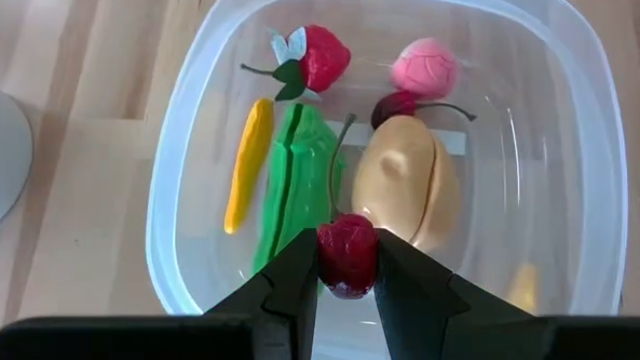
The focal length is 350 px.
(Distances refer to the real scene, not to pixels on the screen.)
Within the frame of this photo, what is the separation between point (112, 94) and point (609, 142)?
0.889 ft

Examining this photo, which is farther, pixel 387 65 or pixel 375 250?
pixel 387 65

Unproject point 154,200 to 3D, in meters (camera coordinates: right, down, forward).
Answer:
(-0.084, 0.010, 0.177)

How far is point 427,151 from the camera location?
13.3cm

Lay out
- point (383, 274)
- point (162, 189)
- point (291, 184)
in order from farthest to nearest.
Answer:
1. point (162, 189)
2. point (291, 184)
3. point (383, 274)

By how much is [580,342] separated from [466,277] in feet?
0.444

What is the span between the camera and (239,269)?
172 mm

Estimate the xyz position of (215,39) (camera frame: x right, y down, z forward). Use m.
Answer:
(-0.063, -0.084, 0.210)

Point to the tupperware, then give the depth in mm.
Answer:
[187,140], 189 mm

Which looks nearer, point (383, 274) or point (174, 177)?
point (383, 274)

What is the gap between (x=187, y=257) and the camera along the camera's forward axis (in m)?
0.173

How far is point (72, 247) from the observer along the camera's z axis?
0.178 meters

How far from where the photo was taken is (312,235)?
100 millimetres

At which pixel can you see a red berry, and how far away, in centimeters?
[348,254], 9.2 centimeters

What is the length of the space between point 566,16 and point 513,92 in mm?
59

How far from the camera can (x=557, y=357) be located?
3.7cm

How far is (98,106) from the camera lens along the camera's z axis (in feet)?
0.650

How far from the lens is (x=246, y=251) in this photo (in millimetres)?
174

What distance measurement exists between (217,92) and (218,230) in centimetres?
8.1
